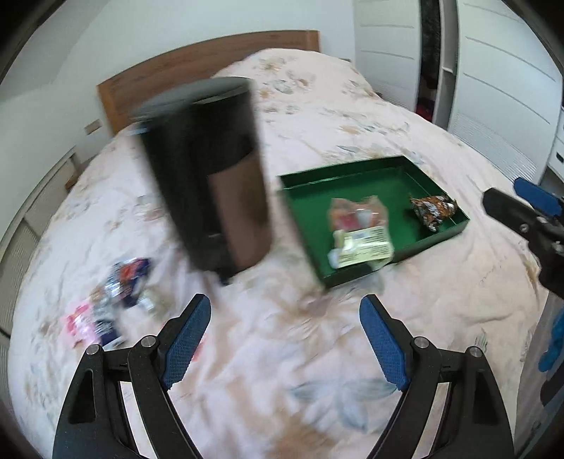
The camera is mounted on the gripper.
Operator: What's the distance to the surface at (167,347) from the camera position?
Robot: Roughly 7 cm.
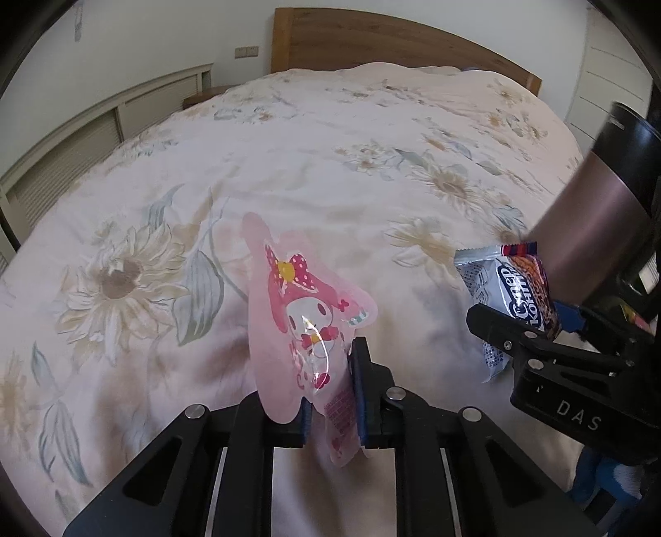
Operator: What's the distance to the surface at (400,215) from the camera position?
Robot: Roughly 23 cm.
